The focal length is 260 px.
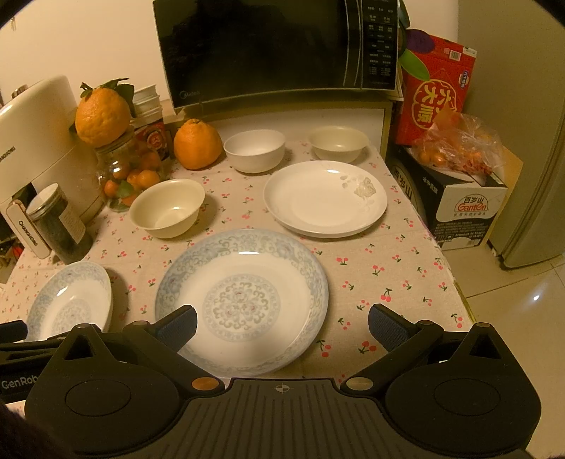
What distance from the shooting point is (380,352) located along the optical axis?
21.5cm

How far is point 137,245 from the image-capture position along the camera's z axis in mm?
333

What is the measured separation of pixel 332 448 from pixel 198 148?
465 millimetres

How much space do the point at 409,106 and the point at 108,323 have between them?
771 millimetres

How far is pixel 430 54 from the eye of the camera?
0.444 metres

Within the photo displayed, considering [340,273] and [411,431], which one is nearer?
[411,431]

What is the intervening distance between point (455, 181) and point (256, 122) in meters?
0.479

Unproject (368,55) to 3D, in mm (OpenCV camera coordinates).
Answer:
(154, -338, 368)

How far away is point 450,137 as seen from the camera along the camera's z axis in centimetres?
49.8

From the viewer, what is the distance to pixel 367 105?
0.486m

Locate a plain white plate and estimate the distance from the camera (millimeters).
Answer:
(325, 198), 376 millimeters

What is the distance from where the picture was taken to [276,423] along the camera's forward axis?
0.044 meters

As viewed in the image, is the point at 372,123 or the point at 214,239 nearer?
the point at 214,239

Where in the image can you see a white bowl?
(254, 150)

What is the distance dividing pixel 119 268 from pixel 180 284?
11.6 centimetres

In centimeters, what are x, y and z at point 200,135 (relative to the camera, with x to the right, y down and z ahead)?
(-14.6, -18.9, 41.8)

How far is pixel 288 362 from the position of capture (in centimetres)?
20.1

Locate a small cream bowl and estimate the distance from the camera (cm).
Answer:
(339, 143), 47.2 cm

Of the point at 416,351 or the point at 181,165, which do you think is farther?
the point at 181,165

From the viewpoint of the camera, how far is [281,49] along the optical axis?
0.357 metres
